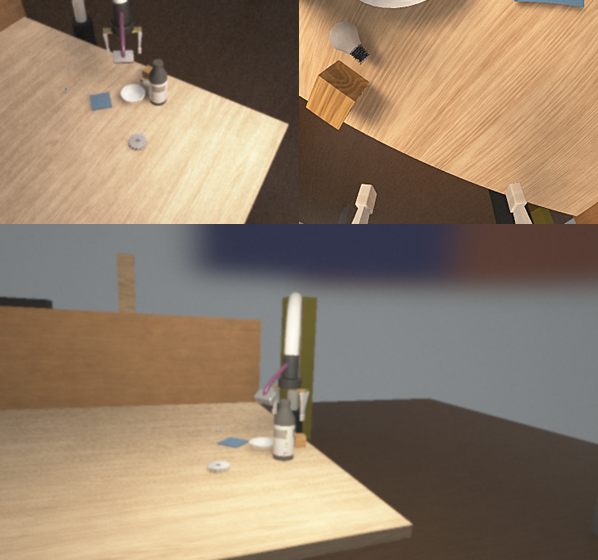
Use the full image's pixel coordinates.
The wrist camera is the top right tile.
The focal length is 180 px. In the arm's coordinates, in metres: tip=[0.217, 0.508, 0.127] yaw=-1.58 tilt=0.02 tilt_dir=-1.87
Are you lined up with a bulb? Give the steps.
Bulb: at (347, 41)
Spot straight below the gripper: (438, 133)
Offset right in the image ≈ -0.063 m
Offset up in the image ≈ 0.099 m
Image right, in the arm's axes = (cos(yaw), sin(yaw)) = (cos(-1.58), sin(-1.58)) = (-0.009, -1.000)
Image up, in the arm's axes = (-sin(yaw), cos(yaw)) = (1.000, -0.009)
Move = offset right * image right + offset up * image up = -0.063 * (-0.009, -1.000) + 0.099 * (1.000, -0.009) = (0.100, 0.062) m
Goal = tip + move = (0.217, 0.508) + (0.100, 0.062) = (0.317, 0.570) m
Length of the move = sqrt(0.100^2 + 0.062^2) = 0.118 m
Lined up (within 0.02 m)? 0.118 >= 0.02, so no
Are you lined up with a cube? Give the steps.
Cube: at (336, 93)
Spot straight below the gripper: (438, 133)
Offset right in the image ≈ -0.074 m
Offset up in the image ≈ 0.066 m
Image right, in the arm's axes = (cos(yaw), sin(yaw)) = (cos(-1.58), sin(-1.58)) = (-0.009, -1.000)
Image up, in the arm's axes = (-sin(yaw), cos(yaw)) = (1.000, -0.009)
Move = offset right * image right + offset up * image up = -0.074 * (-0.009, -1.000) + 0.066 * (1.000, -0.009) = (0.067, 0.073) m
Goal = tip + move = (0.217, 0.508) + (0.067, 0.073) = (0.284, 0.581) m
Length of the move = sqrt(0.067^2 + 0.073^2) = 0.099 m
Lined up (within 0.02 m)? 0.099 >= 0.02, so no
